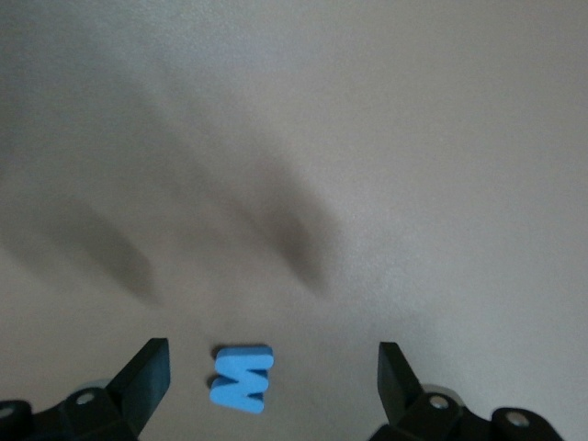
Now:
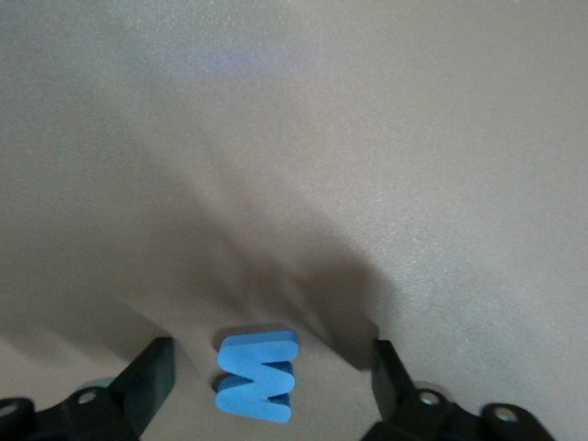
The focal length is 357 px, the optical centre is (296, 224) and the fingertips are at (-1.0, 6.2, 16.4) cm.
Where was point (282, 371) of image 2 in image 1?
[260, 376]
